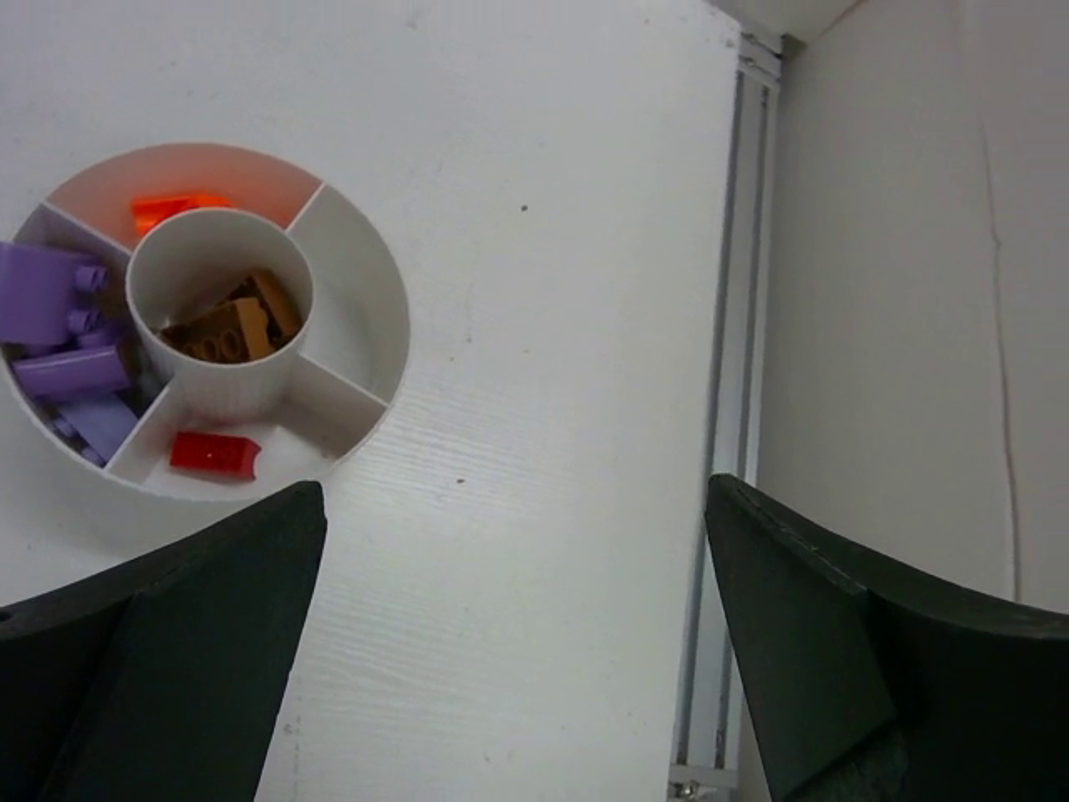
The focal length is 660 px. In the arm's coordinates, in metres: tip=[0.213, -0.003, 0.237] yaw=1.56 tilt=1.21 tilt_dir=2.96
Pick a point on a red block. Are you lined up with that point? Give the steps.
Red block: at (202, 451)
Where the gripper would land if lowered vertically: (352, 559)
Error right in the picture: about -0.075 m
Error up in the picture: about 0.041 m
Picture right, in the arm's axes = (cos(yaw), sin(yaw)) = (cos(1.56), sin(1.56)) = (0.011, 1.000)
Picture up, in the arm's axes = (-sin(yaw), cos(yaw)) = (-1.000, 0.011)
Move = error right * picture right + error up * picture up = -0.075 * (0.011, 1.000) + 0.041 * (-1.000, 0.011) = (-0.042, -0.075) m
New position = tip + move = (0.213, -0.003) + (-0.042, -0.075) = (0.171, -0.078) m
Length of the move = sqrt((-0.042)^2 + (-0.075)^2) = 0.086 m
Lined up (within 0.02 m)? 0.086 >= 0.02, so no
